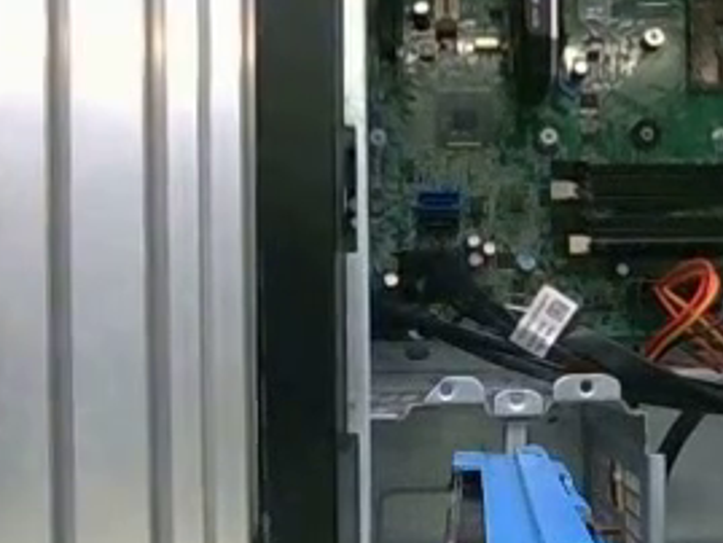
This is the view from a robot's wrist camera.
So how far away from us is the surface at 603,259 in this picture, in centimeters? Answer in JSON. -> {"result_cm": 40.5}
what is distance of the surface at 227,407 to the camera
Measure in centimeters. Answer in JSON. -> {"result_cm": 44.0}
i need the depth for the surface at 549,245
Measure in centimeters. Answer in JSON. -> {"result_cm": 41.2}
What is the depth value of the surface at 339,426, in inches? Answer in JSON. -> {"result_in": 10.3}
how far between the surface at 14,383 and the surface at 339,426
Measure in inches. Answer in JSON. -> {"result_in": 9.0}
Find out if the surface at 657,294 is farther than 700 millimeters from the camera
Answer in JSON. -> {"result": false}
